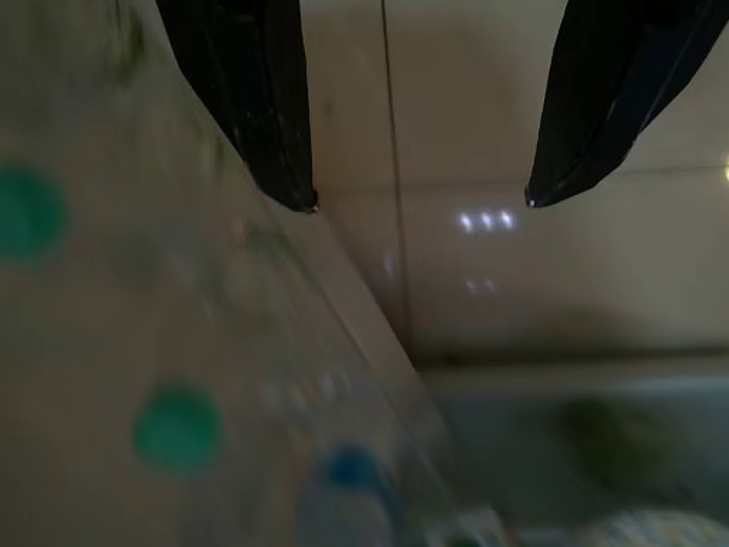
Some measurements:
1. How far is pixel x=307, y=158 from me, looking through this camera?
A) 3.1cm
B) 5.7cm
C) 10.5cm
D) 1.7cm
C
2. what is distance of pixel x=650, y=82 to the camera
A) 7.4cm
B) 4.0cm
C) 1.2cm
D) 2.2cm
A
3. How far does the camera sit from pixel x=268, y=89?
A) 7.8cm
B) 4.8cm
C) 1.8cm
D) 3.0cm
A
